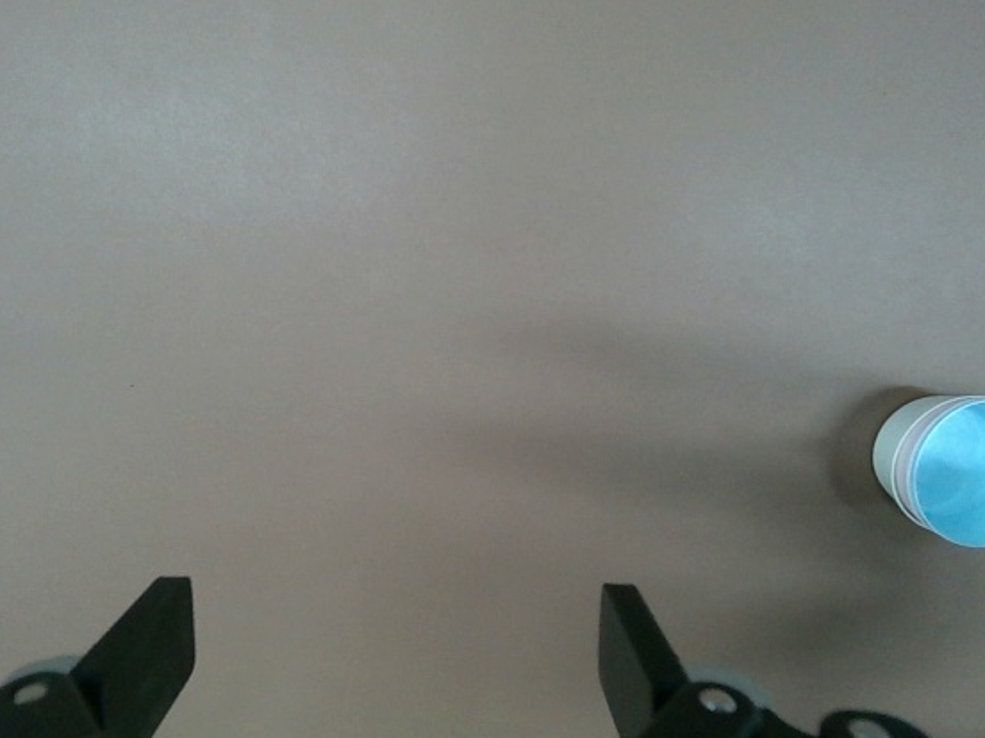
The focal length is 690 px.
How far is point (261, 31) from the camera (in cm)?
53.4
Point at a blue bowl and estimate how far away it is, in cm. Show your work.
Location: (948, 467)
Edges: (938, 396), (938, 535)
Span in pixels = 535 − 396 = 139 px
Physical span ≈ 11.0 cm
Depth = focal length × physical span ÷ span in pixels = 690 × 11.0 ÷ 139 = 54.6 cm
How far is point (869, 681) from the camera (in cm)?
62.7
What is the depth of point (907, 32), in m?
0.538
